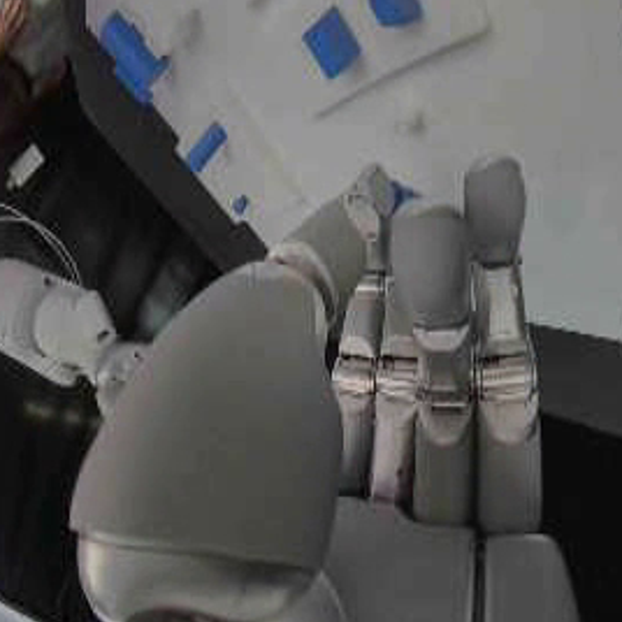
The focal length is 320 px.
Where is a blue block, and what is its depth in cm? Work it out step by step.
Pixel: (330, 38)
Opposite edges: (318, 21), (346, 66)
Apparent span = sqrt((346 - 318)^2 + (66 - 21)^2) = 53 px
Real span: about 2.0 cm
Depth = focal length * real span / apparent span = 320 * 2.0 / 53 = 12.1 cm
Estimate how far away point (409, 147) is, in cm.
16.2
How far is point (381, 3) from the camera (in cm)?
8.9
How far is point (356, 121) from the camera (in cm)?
17.2
